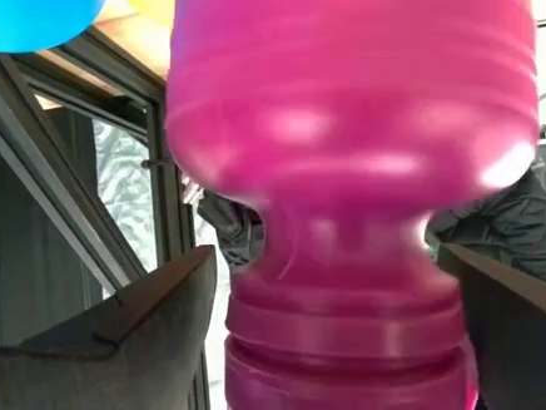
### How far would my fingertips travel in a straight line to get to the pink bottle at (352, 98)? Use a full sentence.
The distance from the fingertips to the pink bottle at (352, 98) is 2.2 in.

